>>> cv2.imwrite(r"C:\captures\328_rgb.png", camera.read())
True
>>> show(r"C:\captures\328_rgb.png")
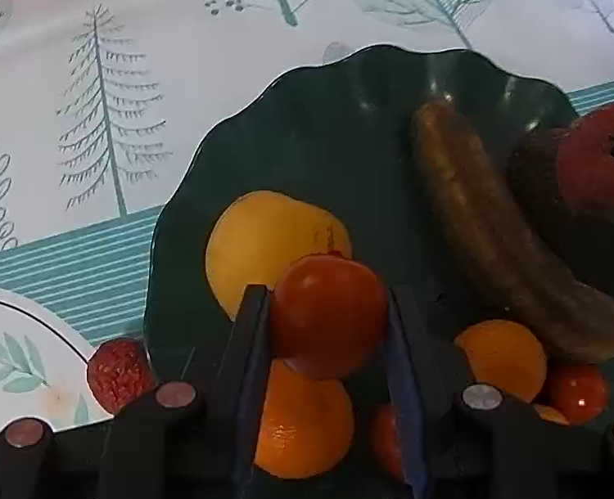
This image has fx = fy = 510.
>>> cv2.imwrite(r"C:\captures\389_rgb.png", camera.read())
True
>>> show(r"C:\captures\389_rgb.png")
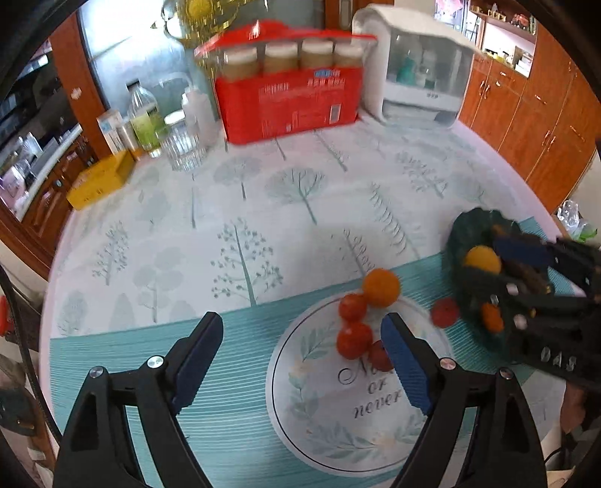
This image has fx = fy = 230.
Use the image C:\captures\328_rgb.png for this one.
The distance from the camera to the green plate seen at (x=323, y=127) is 23.2 centimeters.
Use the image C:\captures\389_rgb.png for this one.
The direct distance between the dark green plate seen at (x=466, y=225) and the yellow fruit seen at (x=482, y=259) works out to 8.1 centimeters.
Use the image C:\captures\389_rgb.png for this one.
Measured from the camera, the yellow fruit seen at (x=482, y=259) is 20.6 centimeters away.
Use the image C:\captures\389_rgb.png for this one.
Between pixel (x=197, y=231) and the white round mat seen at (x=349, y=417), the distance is 29.5 centimeters.
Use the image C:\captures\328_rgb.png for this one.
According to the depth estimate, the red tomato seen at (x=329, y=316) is 11.1 centimeters from the camera.
